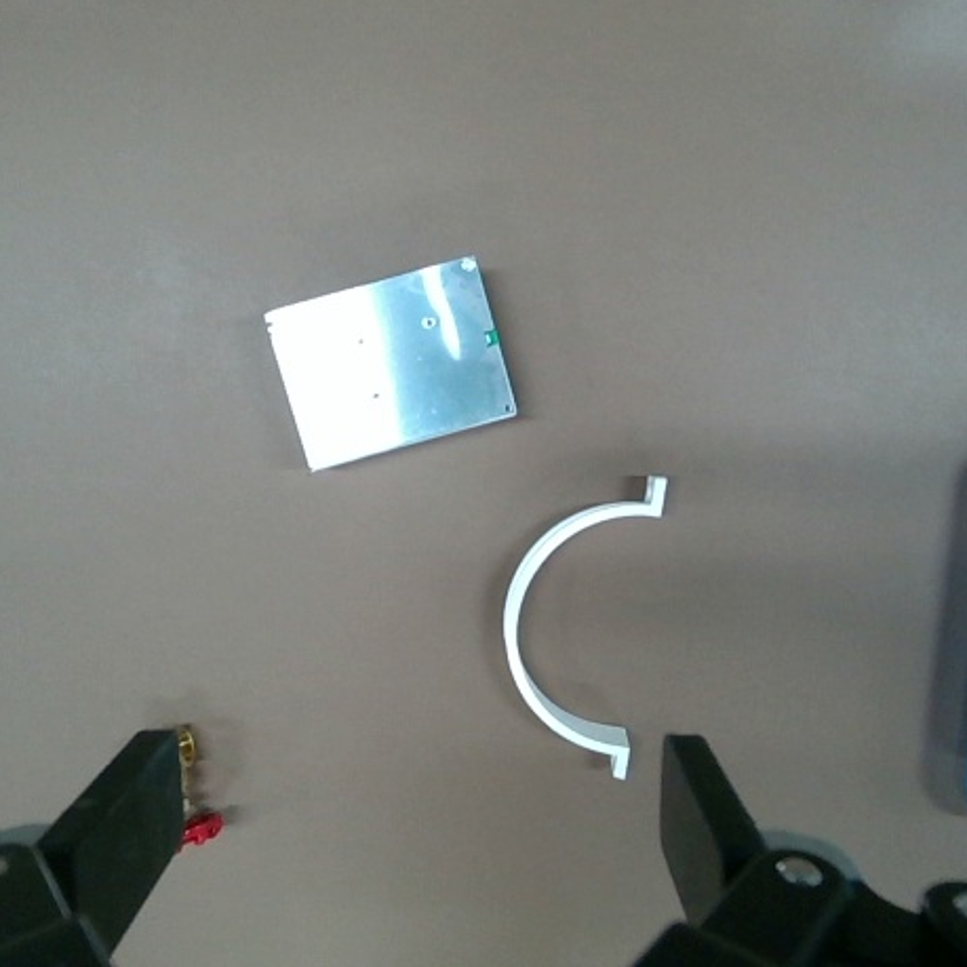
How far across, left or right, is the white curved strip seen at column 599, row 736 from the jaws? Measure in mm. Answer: 93 to the right
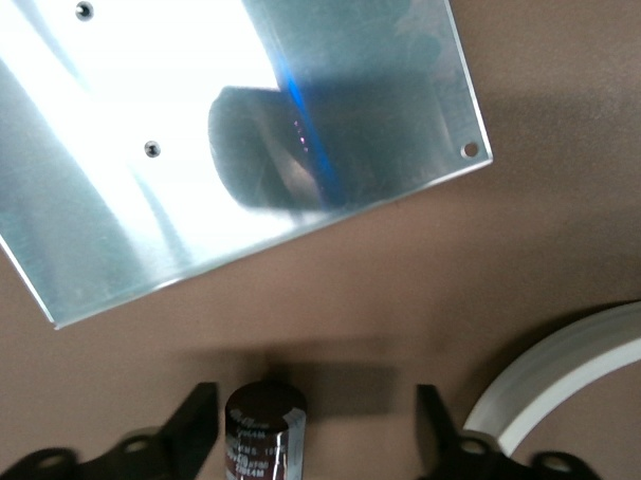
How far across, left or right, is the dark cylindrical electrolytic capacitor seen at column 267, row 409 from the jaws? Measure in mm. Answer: 17 to the left
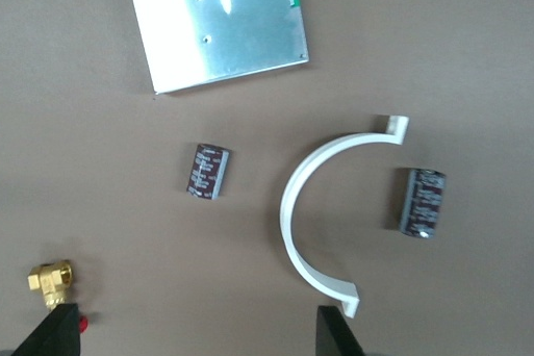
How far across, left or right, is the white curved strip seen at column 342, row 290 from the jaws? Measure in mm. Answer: 128 to the right
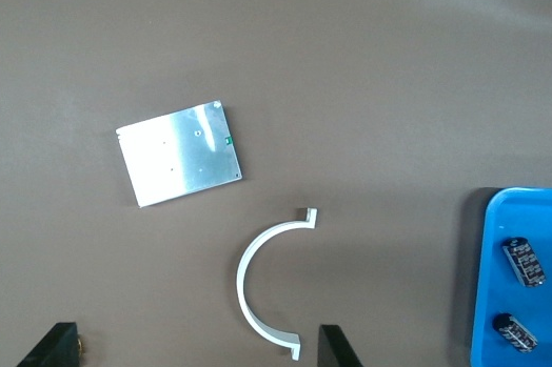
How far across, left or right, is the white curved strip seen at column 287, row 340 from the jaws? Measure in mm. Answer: 93 to the right
